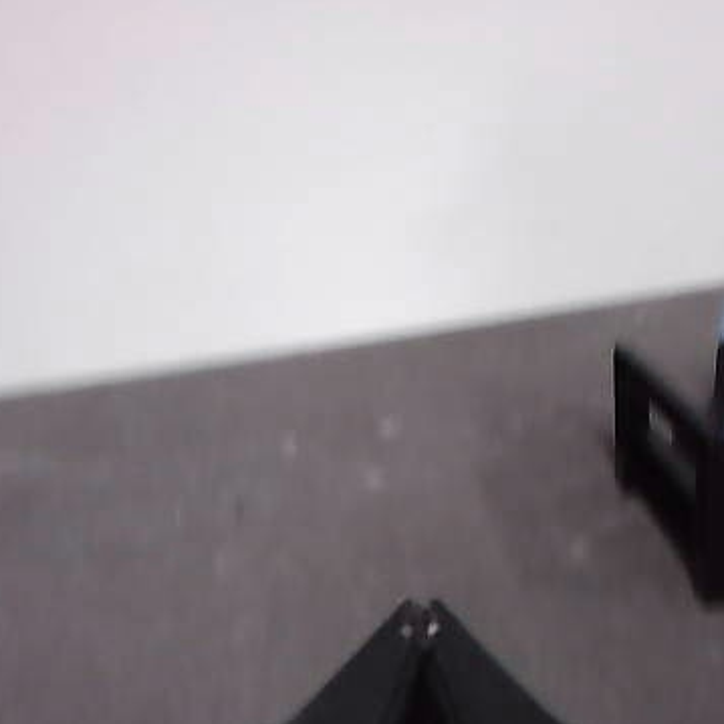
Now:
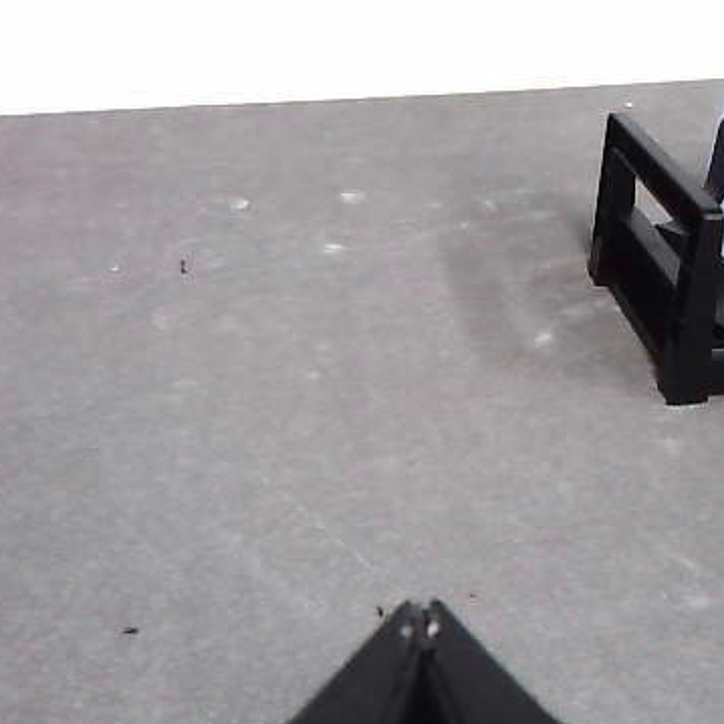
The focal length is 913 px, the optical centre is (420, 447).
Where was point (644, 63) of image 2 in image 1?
[650, 281]
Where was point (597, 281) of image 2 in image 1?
[625, 491]
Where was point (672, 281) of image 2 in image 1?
[691, 491]
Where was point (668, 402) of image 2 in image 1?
[705, 606]
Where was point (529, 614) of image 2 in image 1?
out of view
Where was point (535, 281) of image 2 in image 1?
[566, 495]
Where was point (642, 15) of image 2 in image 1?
[642, 241]
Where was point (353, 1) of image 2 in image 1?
[381, 257]
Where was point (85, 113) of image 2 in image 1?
[148, 375]
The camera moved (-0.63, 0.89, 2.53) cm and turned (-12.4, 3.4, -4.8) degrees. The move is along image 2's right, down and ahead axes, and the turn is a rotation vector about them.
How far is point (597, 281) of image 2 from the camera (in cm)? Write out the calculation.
Match in image 1: (625, 491)
Lens distortion: small
Without the rotation = (625, 491) rotated by (12.4, -3.4, 4.8) degrees = (575, 308)
Shift in y = 308 - 281 = 27 px
Pixels from centre = 308 - 447 = -139 px
Depth = (focal length × move down - pixels from centre × move ahead) / shift = (913 × 0.89 - (-139) × 2.53) / 27 = (812.57 - (-351.67)) / 27 = 1164.24 / 27 = 43.1 cm
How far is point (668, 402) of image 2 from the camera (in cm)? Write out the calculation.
Match in image 1: (705, 606)
Lens distortion: small
Without the rotation = (705, 606) rotated by (12.4, -3.4, 4.8) degrees = (637, 426)
Shift in x = 637 - 668 = -31 px
Pixels from centre = 637 - 420 = 217 px
Depth = (focal length × move right - pixels from centre × move ahead) / shift = (913 × (-0.63) - 217 × 2.53) / (-31) = (-575.19 - 549.01) / (-31) = -1124.2 / (-31) = 36.3 cm
